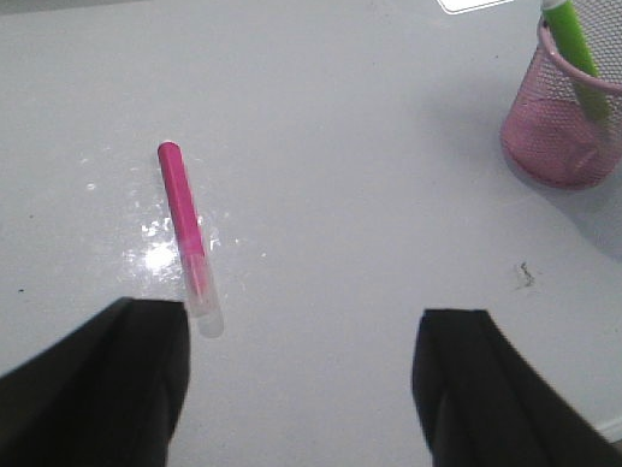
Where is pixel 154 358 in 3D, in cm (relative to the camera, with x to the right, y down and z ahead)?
(-2.5, 2.0, 9.7)

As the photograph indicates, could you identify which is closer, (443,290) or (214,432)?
(214,432)

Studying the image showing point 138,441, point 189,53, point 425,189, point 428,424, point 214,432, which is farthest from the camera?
point 189,53

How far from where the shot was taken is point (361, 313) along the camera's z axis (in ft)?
1.191

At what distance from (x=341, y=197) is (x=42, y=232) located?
200 millimetres

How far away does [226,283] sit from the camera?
37.3 centimetres

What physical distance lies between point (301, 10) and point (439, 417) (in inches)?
18.40

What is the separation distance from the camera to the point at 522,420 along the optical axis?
3.30 inches

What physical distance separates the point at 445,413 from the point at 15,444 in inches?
2.33

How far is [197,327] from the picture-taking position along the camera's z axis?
35.8cm

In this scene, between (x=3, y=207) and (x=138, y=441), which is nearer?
(x=138, y=441)

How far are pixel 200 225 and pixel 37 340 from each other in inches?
4.65

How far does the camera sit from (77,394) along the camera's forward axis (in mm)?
85

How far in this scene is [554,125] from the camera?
37.1 centimetres

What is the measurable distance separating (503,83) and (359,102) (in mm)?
115

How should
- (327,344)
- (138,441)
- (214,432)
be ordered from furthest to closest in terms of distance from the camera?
(327,344), (214,432), (138,441)

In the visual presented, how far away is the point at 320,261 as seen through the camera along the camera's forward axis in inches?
15.00

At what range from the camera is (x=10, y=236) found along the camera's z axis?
390 millimetres

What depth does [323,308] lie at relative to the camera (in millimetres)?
364

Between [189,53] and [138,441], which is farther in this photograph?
[189,53]

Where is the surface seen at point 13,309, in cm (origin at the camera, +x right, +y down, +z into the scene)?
(-18.1, 4.6, 36.4)

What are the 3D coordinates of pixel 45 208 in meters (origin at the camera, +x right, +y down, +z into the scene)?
(-0.181, -0.017, 0.401)

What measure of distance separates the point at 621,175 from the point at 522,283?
11.8 cm
